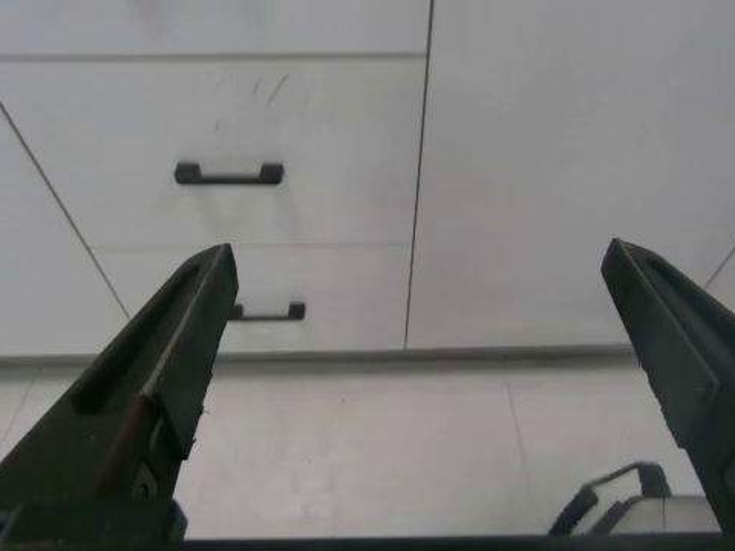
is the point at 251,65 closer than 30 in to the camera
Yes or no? Yes
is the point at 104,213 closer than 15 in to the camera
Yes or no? No
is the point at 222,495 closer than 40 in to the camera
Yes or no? Yes
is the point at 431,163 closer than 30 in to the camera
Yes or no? Yes
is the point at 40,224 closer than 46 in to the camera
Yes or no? Yes
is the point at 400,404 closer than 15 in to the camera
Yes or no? No
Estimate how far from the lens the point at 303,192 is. 20.0 in
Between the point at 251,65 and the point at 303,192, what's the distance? 5.3 in
